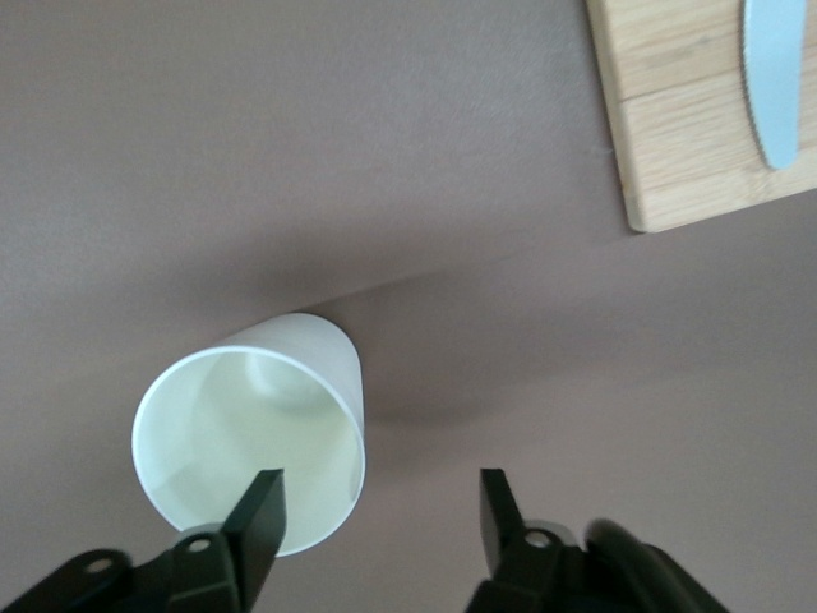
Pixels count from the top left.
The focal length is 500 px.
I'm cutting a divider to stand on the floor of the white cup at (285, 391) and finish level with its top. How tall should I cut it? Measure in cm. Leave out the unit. 8
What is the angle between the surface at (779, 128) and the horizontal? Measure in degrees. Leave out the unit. 4
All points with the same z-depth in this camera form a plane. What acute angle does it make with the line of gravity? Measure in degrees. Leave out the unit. 77
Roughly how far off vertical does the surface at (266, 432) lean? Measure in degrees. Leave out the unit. 17
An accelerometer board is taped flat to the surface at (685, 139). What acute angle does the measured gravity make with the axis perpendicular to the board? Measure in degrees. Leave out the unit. 1
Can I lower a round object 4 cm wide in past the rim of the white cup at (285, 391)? Yes.
